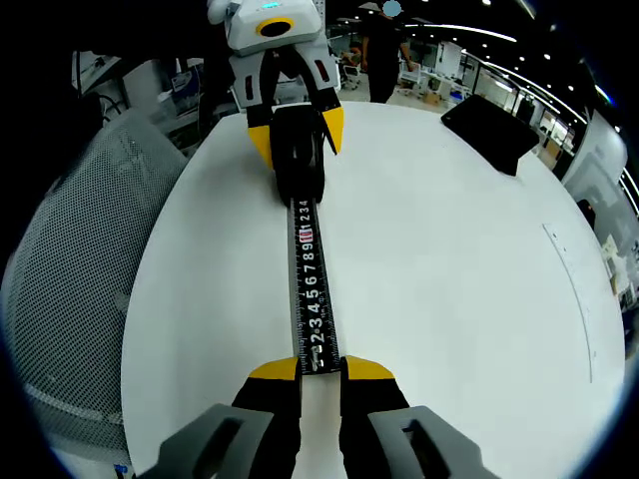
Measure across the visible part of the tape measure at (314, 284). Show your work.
Physical size ≈ 2.3 cm
Opposite edges: (294, 288), (328, 283)
Size in the image = √((328 - 294)² + (288 - 283)²) = 34 px
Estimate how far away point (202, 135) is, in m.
0.931
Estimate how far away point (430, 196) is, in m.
0.213
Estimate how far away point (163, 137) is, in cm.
24.8
